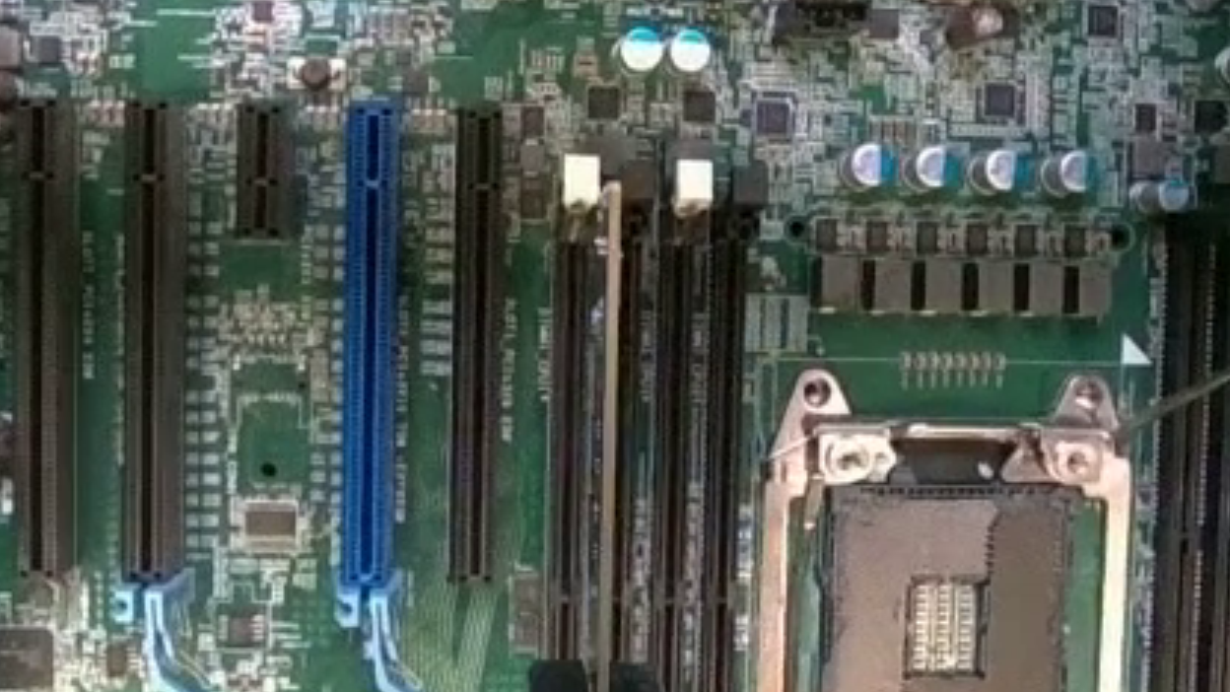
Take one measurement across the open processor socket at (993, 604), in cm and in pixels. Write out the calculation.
True size ≈ 7.7 cm
Edges: (757, 599), (1126, 607)
Apparent size = √((1126 - 757)² + (607 - 599)²) = 369 px
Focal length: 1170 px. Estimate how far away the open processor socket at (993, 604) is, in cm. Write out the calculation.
Depth = focal length · true size / apparent size = 1170 · 7.7 / 369 = 24.4 cm
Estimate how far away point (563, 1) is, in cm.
22.5
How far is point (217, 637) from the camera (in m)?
0.227
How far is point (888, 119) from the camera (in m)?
0.229
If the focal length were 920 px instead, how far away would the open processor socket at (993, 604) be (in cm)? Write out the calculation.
Depth = focal length · true size / apparent size = 920 · 7.7 / 369 = 19.2 cm
